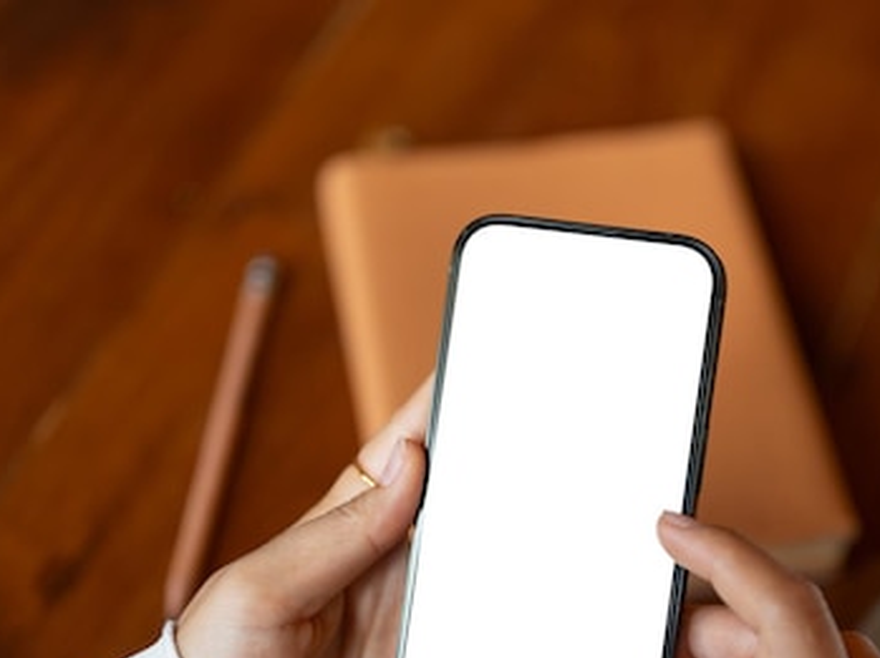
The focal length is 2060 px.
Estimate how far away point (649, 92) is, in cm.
70.8
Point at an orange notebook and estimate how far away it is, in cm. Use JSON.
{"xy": [621, 192], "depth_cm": 65.5}
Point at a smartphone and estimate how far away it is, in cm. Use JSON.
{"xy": [555, 510], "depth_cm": 51.1}
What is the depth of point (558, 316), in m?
0.516
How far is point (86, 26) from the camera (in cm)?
70.6
